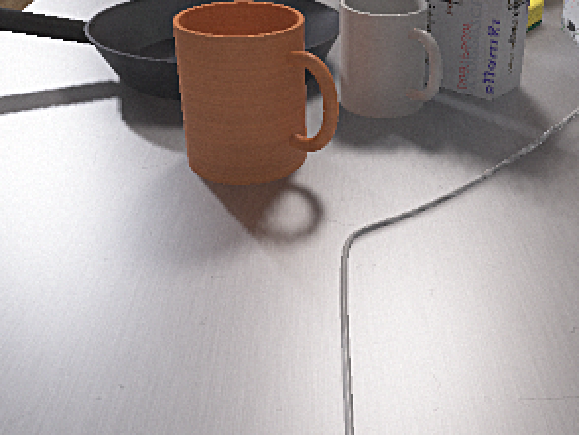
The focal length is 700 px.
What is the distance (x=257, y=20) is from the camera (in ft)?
1.704

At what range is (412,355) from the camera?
350 mm

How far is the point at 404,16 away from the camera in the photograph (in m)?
0.541

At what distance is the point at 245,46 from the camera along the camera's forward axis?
1.464ft

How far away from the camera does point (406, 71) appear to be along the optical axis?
567 millimetres

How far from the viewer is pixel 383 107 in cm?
58.1

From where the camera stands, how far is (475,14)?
1.911 feet

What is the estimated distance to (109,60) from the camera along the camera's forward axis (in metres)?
0.632

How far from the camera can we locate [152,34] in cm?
75.3

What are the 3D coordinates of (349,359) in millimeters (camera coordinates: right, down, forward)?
(30, 67, 346)
